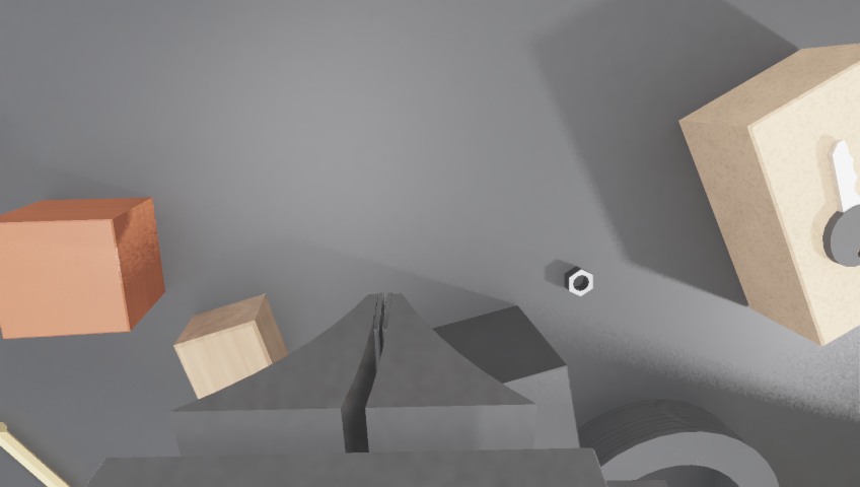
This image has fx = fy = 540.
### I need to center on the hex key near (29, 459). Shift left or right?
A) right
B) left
B

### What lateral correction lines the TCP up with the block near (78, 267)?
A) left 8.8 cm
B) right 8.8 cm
A

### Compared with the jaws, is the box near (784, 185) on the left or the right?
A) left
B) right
B

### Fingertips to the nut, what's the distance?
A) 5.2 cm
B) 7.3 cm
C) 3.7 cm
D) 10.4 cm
D

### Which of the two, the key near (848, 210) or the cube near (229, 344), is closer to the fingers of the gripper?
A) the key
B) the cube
B

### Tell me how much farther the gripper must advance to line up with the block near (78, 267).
1.8 cm

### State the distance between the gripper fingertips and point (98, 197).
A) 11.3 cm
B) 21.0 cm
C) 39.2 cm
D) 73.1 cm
A

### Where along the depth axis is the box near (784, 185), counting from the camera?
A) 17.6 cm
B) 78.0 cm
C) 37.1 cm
A

